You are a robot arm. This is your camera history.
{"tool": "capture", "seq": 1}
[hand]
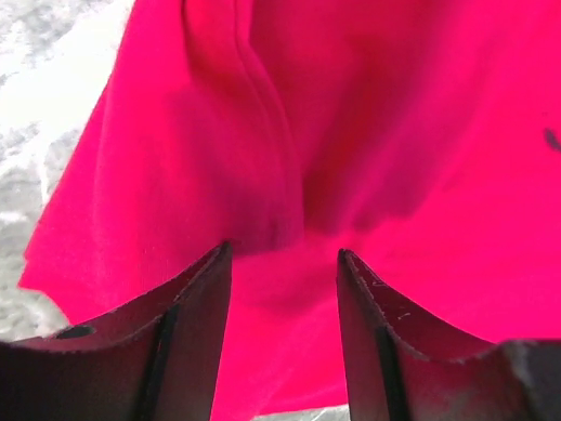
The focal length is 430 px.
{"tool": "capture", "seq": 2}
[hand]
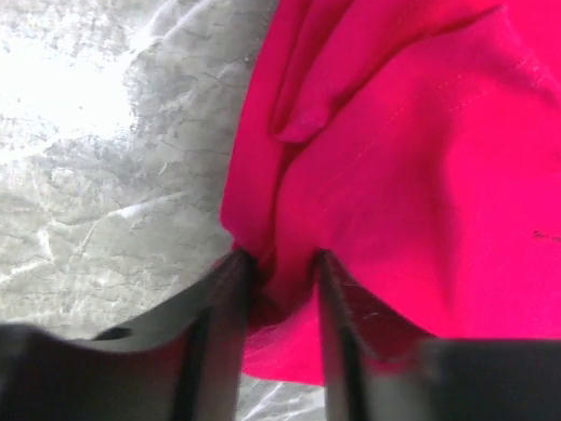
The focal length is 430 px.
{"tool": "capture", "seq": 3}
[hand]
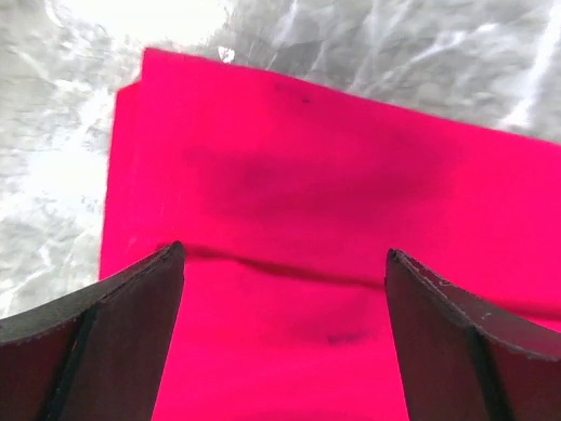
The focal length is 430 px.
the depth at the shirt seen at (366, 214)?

roughly 21.4 centimeters

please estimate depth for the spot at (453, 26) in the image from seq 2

roughly 11.8 centimeters

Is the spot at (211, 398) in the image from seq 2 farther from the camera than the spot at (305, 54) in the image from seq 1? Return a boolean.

false

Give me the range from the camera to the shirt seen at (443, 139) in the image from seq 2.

roughly 13.2 centimeters

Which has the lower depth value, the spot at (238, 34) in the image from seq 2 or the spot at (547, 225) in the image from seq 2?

the spot at (238, 34) in the image from seq 2

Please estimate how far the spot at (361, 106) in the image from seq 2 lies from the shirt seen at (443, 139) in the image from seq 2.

roughly 3.0 centimeters

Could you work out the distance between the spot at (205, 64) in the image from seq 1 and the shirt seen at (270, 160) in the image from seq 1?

roughly 3.8 centimeters

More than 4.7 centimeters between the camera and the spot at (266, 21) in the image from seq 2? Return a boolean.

true

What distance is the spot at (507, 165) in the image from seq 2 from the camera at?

roughly 14.0 centimeters

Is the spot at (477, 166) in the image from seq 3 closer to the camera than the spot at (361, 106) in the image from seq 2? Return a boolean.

false

